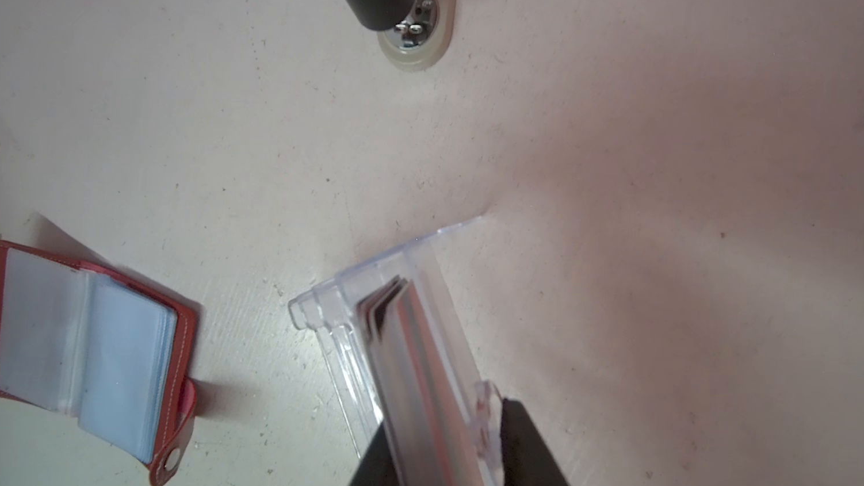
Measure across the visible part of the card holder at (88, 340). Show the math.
True size ≈ 10.5 cm
Edges: (57, 411), (125, 275)
Size in pixels = √((125 - 57)² + (411 - 275)²) = 152 px
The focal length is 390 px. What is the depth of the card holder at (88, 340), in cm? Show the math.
Depth = focal length · true size / size in pixels = 390 · 10.5 / 152 = 26.9 cm
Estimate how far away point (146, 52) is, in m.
0.243
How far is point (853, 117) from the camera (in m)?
0.145
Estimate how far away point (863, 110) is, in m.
0.144
